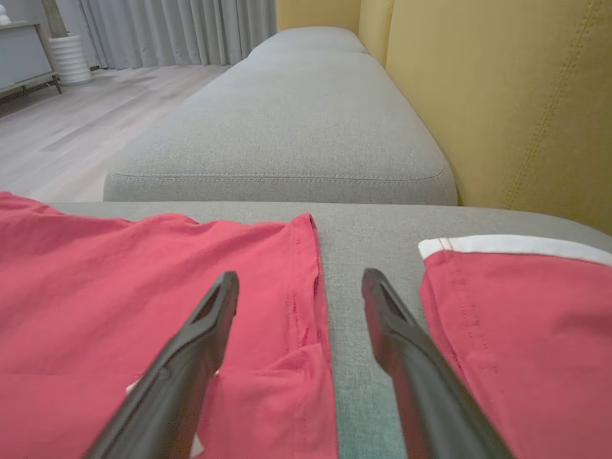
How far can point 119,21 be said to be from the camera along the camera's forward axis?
3084 millimetres

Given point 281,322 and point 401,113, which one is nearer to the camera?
point 281,322

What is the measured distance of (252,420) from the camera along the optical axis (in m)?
0.123

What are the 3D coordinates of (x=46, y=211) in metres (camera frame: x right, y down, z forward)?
(-0.206, -0.015, 0.239)

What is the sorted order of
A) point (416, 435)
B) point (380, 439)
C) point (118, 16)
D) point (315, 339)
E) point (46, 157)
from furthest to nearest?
1. point (118, 16)
2. point (46, 157)
3. point (315, 339)
4. point (380, 439)
5. point (416, 435)

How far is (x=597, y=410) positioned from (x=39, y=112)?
9.247ft

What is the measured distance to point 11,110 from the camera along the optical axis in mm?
2094

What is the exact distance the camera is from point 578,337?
13.1cm

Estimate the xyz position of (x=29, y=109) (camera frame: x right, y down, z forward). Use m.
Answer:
(-1.896, -0.828, 2.090)

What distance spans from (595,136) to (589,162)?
30mm

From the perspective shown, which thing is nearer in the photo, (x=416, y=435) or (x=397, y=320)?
(x=416, y=435)

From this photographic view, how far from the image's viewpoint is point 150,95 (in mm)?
2265

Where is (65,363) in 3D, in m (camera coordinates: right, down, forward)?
(-0.122, 0.068, 0.148)

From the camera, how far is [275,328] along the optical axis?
171mm

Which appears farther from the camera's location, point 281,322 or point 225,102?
point 225,102

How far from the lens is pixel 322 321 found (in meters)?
0.172

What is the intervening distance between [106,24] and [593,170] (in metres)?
4.062

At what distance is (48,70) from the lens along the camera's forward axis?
91.65 inches

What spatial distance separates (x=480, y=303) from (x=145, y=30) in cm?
394.7

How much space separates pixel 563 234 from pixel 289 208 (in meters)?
0.252

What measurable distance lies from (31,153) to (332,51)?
1443 millimetres

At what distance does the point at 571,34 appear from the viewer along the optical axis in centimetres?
31.7

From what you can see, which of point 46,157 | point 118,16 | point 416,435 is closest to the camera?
point 416,435
